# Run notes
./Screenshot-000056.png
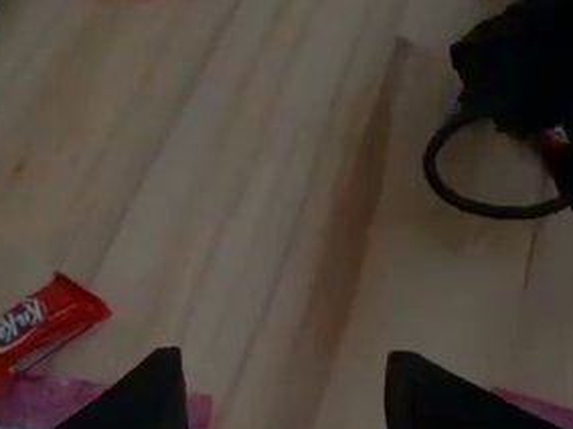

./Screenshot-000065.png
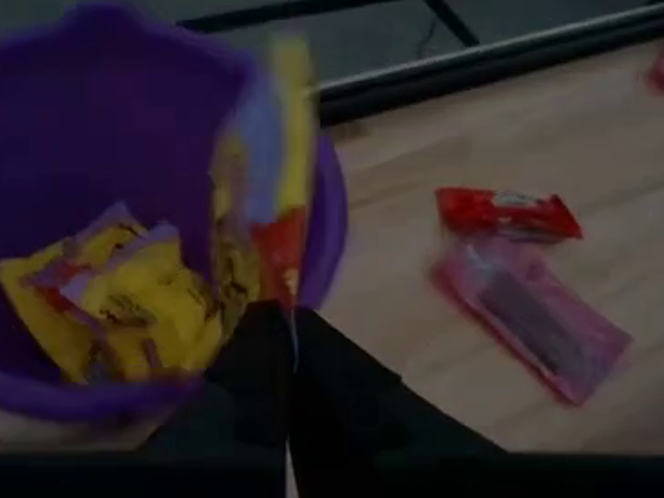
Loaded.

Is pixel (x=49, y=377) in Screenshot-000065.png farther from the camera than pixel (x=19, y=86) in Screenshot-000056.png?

no

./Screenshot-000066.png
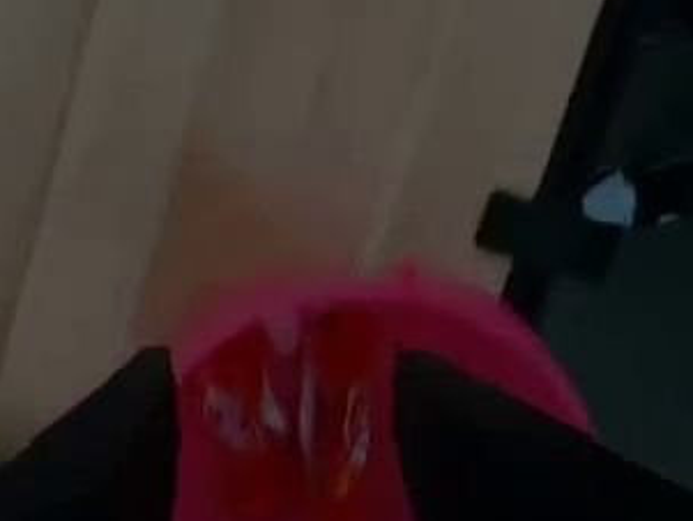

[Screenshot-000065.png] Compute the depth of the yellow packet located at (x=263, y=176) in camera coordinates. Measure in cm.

11.1 cm

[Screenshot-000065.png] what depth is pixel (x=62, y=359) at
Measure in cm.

24.2 cm

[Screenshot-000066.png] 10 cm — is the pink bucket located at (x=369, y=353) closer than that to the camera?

no

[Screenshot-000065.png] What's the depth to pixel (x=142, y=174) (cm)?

27.8 cm

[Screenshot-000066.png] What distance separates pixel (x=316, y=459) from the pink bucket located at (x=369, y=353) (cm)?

5.1 cm

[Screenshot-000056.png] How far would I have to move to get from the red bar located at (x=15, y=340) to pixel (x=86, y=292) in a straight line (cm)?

4.3 cm

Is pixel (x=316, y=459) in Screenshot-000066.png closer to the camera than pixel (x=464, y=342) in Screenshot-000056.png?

yes

